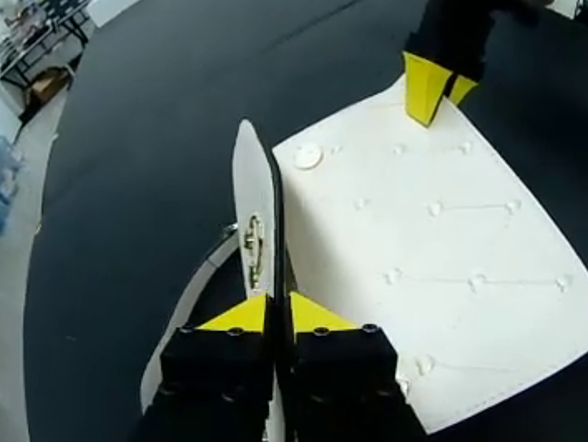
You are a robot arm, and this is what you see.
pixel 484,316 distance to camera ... 13.1 cm.
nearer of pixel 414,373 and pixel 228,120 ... Pixel 414,373.
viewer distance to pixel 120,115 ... 49.6 cm.
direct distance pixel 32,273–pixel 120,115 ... 28.4 cm.
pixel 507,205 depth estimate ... 14.9 cm.
